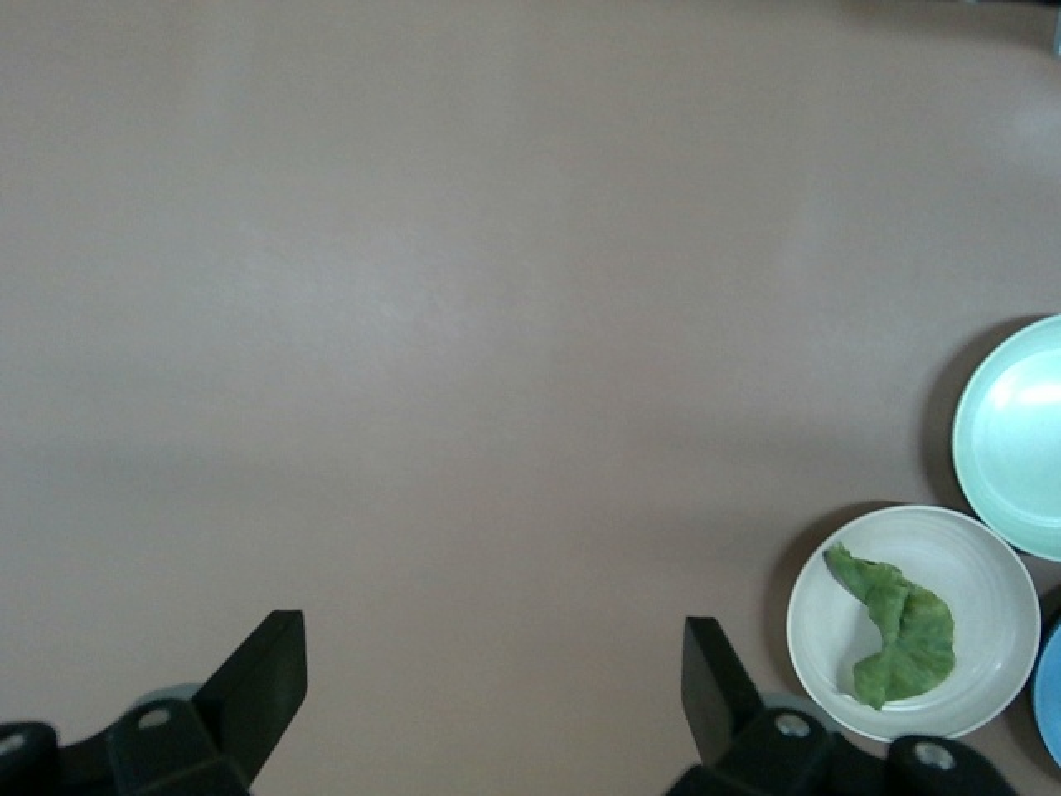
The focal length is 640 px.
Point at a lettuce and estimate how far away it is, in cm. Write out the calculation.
Position in the image: (904, 629)
Edges: (883, 563), (913, 695)
Span in pixels = √((913 − 883)² + (695 − 563)²) = 135 px
Real span ≈ 11.6 cm
Distance = focal length × real span ÷ span in pixels = 640 × 11.6 ÷ 135 = 55.0 cm
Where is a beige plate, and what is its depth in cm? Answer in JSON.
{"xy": [978, 554], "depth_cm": 51.9}
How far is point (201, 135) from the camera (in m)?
0.556
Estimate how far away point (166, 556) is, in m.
0.582
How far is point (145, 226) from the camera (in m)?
0.564
